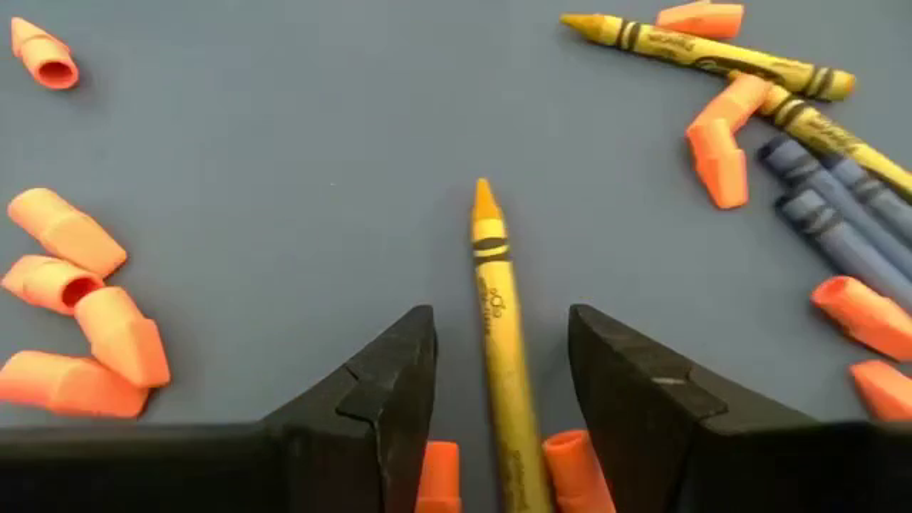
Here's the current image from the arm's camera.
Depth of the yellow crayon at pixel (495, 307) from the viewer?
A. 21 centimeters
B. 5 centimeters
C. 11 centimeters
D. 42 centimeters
C
